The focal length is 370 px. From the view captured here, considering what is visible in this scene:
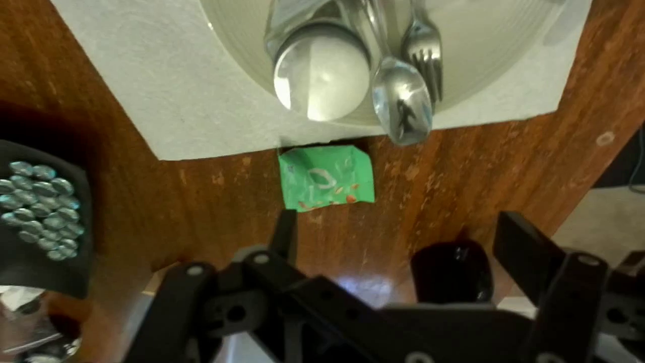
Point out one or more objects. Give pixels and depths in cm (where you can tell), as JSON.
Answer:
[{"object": "spoon", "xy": [402, 101]}, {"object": "fork", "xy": [424, 50], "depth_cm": 23.5}, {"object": "green packet", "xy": [327, 177], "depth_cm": 32.6}]

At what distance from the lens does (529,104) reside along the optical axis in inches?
11.61

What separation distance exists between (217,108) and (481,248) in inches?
12.73

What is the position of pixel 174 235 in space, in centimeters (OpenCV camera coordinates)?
(-17.5, 6.1, 42.8)

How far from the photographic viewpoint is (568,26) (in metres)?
0.250

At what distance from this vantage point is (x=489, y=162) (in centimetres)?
34.1

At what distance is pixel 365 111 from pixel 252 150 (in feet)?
0.363

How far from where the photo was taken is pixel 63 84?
11.36 inches

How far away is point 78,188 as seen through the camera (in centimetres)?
33.9

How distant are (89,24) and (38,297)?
0.441 metres

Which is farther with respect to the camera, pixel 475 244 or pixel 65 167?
pixel 475 244

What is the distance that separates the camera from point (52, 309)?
557 mm

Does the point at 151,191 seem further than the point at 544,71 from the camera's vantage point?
Yes

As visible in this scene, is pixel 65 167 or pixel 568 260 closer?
pixel 568 260

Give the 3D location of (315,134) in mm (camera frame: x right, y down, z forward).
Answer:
(-8, -42, 318)

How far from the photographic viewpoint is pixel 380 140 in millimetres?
323

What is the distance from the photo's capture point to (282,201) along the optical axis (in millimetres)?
382

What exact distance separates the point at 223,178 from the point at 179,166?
42 mm
